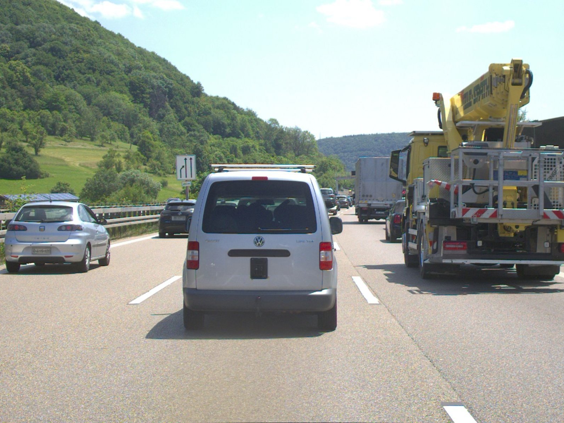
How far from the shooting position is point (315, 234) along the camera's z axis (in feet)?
42.5

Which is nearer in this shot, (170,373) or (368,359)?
(170,373)

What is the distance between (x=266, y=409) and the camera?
8.61m

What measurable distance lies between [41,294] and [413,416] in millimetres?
11305

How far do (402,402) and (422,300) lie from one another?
8.87 metres

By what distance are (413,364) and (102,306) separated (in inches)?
270

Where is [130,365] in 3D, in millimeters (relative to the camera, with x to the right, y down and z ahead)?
(-1362, 1380, 10917)

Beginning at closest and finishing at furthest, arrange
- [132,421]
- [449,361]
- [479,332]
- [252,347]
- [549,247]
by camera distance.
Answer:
[132,421] < [449,361] < [252,347] < [479,332] < [549,247]

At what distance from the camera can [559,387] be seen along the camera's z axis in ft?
31.8

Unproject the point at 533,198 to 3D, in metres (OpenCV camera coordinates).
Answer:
(4.41, -0.22, 21.13)

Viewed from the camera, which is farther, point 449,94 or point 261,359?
point 449,94

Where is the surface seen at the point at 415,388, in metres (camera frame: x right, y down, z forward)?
(1.06, 1.40, 9.57)

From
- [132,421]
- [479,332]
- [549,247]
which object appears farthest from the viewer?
[549,247]

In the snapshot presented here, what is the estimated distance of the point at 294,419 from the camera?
821 centimetres

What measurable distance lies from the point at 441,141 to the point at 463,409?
17.7m

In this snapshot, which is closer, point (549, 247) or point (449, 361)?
point (449, 361)

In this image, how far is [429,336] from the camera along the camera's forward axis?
43.1 feet

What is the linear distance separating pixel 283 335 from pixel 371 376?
3.03m

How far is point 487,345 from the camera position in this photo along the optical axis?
12430 millimetres

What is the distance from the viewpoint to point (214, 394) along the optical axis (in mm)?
9224

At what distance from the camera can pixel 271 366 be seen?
10.9 meters

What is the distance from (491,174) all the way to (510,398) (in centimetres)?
1219

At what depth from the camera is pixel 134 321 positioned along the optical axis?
14.8 metres
